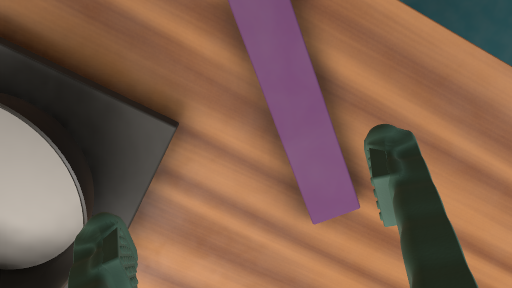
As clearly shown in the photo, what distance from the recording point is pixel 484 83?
370 mm

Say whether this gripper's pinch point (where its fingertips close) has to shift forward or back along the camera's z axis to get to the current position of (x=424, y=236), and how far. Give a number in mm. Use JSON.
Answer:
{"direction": "back", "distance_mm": 75}

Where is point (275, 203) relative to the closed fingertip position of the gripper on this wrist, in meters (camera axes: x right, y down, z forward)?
(0.021, 0.034, 0.222)

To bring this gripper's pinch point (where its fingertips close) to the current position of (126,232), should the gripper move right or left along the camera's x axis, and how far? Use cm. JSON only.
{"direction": "left", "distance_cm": 4.7}

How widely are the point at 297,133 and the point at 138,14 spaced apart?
16.0cm

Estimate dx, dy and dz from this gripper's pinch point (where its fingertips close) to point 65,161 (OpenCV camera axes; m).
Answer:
(-0.125, -0.009, 0.117)

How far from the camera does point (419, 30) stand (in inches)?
13.98

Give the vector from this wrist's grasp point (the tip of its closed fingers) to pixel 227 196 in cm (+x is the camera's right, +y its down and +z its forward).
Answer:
(-2.3, 2.7, 21.9)

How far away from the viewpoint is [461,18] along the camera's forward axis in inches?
44.75

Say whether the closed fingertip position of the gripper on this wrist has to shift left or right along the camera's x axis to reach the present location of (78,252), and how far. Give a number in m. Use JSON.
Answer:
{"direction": "left", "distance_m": 0.059}

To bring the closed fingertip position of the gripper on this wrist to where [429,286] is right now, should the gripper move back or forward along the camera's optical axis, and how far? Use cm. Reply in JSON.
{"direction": "back", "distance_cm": 9.0}

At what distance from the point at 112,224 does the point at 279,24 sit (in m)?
0.224

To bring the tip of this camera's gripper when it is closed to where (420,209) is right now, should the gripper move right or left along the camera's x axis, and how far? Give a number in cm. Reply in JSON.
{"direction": "right", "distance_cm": 4.5}

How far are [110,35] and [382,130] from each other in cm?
26.4

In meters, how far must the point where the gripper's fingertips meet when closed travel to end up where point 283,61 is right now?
0.190

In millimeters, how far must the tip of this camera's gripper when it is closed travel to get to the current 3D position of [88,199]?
188

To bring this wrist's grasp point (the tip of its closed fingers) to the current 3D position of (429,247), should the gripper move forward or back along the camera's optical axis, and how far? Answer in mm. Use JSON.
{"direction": "back", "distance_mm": 79}

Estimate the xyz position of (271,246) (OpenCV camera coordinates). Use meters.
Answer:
(0.015, 0.097, 0.407)

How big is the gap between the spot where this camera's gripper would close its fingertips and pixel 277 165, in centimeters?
21.3

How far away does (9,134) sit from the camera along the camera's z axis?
334mm
